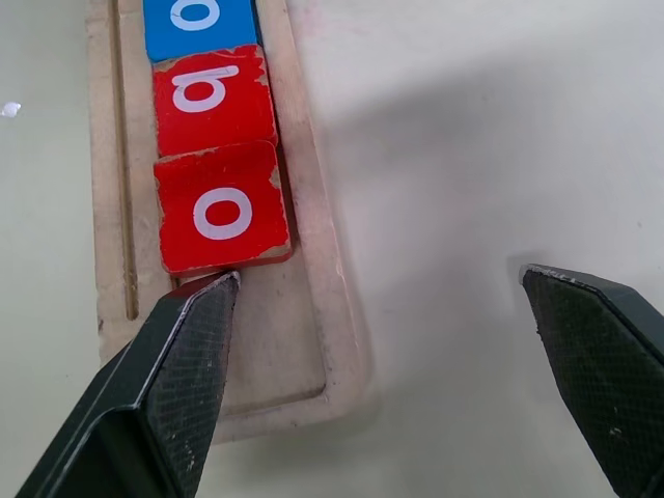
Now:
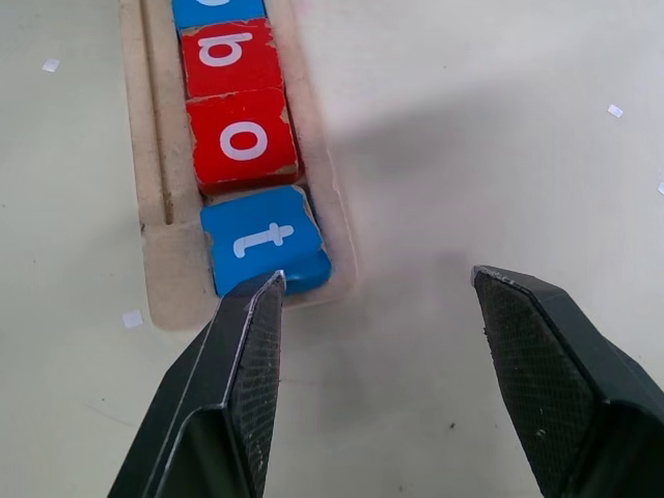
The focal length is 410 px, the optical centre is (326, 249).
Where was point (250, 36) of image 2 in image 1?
[236, 71]
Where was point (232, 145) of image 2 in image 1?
[209, 220]
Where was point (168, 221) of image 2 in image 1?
[132, 314]
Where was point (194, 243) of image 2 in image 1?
hidden
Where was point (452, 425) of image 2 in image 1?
out of view
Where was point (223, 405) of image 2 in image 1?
on the gripper
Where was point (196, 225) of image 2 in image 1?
hidden
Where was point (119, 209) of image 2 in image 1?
[78, 296]
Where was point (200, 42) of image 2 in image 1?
[175, 79]
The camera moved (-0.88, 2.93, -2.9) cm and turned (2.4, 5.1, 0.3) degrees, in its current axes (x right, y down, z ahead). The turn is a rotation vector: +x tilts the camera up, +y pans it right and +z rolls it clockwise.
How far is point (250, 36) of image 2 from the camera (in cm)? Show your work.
In image 1: (236, 71)
Lens distortion: small
Without the rotation = (236, 71) rotated by (-2.4, -5.1, -0.3) degrees = (198, 88)
Disparity in x = 198 - 250 = -52 px
Pixels from centre = 198 - 326 = -128 px
Depth = (focal length × move right - pixels from centre × move ahead) / disparity = (410 × (-0.88) - (-128) × (-2.9)) / (-52) = (-360.8 - 371.2) / (-52) = -732 / (-52) = 14.1 cm
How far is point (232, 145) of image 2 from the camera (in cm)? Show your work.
In image 1: (209, 220)
Lens distortion: small
Without the rotation = (209, 220) rotated by (-2.4, -5.1, -0.3) degrees = (169, 237)
Disparity in y = 237 - 145 = 92 px
Pixels from centre = 237 - 249 = -12 px
Depth = (focal length × move down - pixels from centre × move ahead) / disparity = (410 × 2.93 - (-12) × (-2.9)) / 92 = (1201.3 - 34.8) / 92 = 1166.5 / 92 = 12.7 cm
